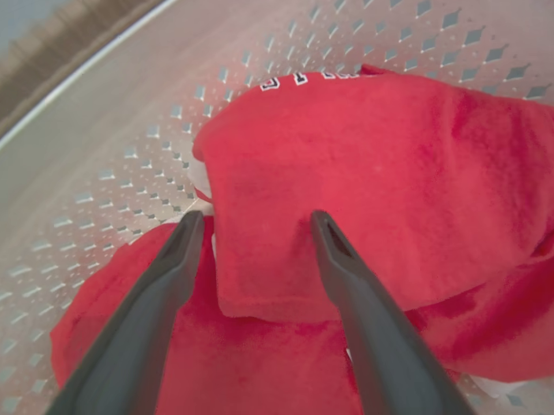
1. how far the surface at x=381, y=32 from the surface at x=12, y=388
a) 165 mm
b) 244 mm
b
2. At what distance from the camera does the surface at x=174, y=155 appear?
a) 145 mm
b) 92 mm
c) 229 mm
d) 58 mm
a
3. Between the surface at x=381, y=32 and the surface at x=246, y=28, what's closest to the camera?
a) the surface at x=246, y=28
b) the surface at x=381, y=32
a
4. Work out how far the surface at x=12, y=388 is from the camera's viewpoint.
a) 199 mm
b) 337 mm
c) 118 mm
c
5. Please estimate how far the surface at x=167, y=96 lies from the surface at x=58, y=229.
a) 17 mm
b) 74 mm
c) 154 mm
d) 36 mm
b
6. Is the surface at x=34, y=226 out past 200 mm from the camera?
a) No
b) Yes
a
